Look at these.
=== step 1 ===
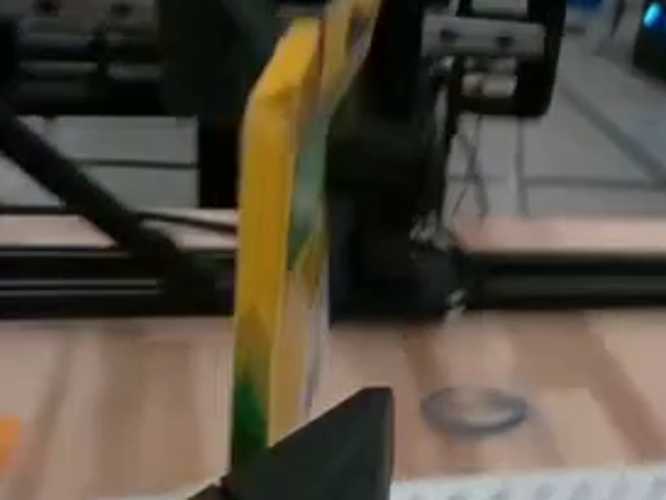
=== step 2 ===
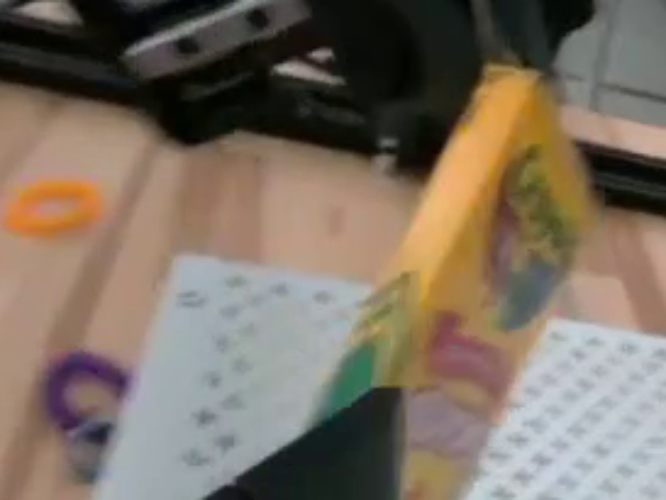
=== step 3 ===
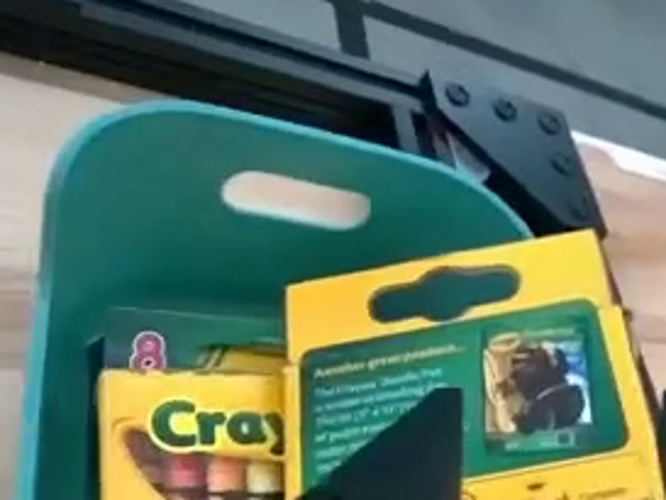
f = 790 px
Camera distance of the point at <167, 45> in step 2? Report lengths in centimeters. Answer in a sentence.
The point at <167, 45> in step 2 sits 21.9 centimeters from the camera.
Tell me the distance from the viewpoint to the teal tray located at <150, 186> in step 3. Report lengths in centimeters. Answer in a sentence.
The teal tray located at <150, 186> in step 3 sits 16.6 centimeters from the camera.
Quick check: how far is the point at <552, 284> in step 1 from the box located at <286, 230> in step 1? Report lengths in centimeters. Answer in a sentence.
Going straight from the point at <552, 284> in step 1 to the box located at <286, 230> in step 1 covers 55.9 centimeters.
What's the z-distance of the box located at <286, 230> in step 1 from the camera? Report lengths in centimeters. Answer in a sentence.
The box located at <286, 230> in step 1 is at a depth of 15.0 centimeters.
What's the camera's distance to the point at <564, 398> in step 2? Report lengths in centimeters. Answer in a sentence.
The camera sees the point at <564, 398> in step 2 at a depth of 28.9 centimeters.
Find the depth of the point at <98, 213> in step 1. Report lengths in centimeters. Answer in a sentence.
The camera sees the point at <98, 213> in step 1 at a depth of 57.9 centimeters.
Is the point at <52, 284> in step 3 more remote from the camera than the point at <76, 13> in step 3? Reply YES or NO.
NO.
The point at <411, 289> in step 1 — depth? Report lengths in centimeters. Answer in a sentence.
The estimated depth of the point at <411, 289> in step 1 from the camera is 63.0 centimeters.
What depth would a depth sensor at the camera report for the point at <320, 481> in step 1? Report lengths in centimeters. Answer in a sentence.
The distance from the camera to the point at <320, 481> in step 1 is 7.8 centimeters.
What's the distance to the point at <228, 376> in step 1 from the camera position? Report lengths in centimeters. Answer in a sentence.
The camera is separated from the point at <228, 376> in step 1 by 55.8 centimeters.
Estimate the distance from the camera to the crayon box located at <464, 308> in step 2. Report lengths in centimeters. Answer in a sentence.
From where the picture was taken, the crayon box located at <464, 308> in step 2 is about 13.2 centimeters away.
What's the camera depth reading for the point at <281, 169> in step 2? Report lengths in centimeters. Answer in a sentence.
The camera sees the point at <281, 169> in step 2 at a depth of 62.1 centimeters.
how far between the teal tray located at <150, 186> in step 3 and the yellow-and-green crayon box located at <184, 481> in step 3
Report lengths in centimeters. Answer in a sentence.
The straight-line distance between the teal tray located at <150, 186> in step 3 and the yellow-and-green crayon box located at <184, 481> in step 3 is 5.8 centimeters.
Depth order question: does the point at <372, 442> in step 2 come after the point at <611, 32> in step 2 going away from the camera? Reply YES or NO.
NO.
